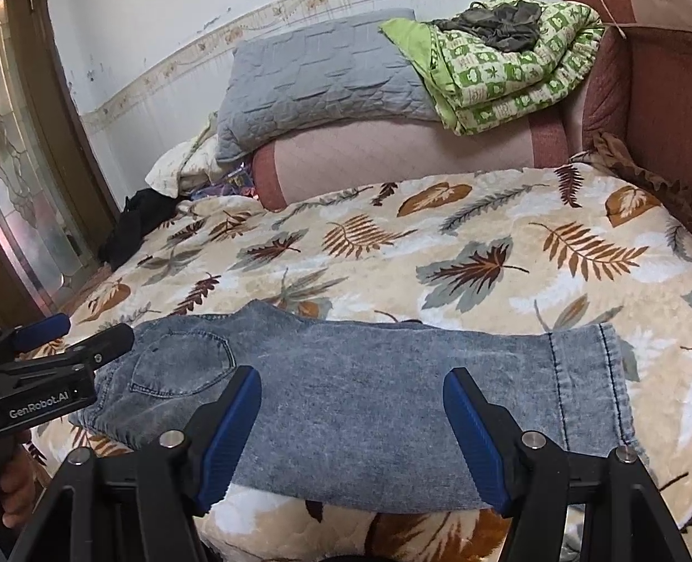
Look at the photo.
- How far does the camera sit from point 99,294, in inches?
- 28.5in
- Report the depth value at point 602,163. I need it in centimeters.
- 54.0cm
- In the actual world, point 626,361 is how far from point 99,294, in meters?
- 1.033m
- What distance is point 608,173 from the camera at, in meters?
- 0.527m
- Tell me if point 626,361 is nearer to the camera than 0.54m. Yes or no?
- yes
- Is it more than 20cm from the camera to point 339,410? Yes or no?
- yes
